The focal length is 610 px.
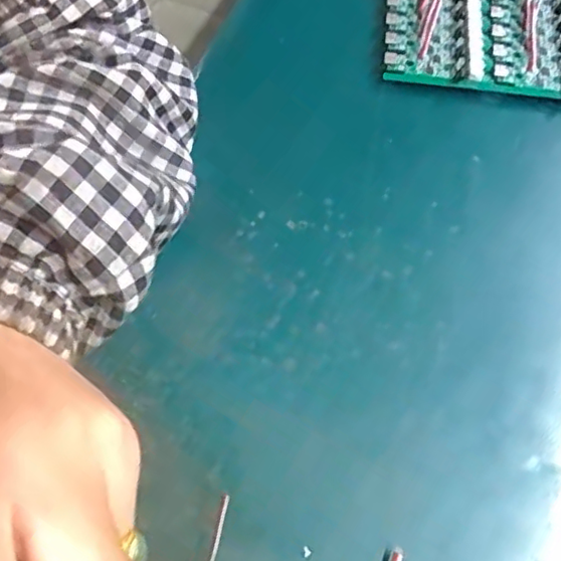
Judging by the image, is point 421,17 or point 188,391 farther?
point 421,17

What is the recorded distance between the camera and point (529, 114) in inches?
13.41

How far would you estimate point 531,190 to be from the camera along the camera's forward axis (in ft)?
1.055

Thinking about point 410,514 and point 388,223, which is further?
point 388,223

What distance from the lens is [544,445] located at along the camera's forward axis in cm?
26.6

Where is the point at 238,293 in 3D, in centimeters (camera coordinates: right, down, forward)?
(-2.0, 0.6, 29.2)

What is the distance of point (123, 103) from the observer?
10.46 inches

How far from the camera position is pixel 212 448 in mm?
263

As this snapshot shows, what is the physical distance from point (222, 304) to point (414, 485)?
115 millimetres

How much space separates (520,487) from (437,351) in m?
0.065

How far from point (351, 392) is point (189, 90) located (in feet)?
0.562

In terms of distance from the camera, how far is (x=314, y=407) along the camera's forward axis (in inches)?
10.70

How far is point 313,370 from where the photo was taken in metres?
0.279

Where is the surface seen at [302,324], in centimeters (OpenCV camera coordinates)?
(1.0, 2.0, 28.9)

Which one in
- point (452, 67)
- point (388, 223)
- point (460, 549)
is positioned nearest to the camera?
point (460, 549)

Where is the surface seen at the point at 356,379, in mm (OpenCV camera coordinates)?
(34, 44, 278)

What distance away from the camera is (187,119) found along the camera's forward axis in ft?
0.997

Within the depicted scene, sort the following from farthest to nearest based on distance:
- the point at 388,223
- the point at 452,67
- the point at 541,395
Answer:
the point at 452,67 > the point at 388,223 > the point at 541,395

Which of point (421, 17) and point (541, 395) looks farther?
point (421, 17)

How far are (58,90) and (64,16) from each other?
3.7 centimetres

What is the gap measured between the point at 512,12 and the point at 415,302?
0.196 metres

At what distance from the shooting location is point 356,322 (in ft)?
0.955

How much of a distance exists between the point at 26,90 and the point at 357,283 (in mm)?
174
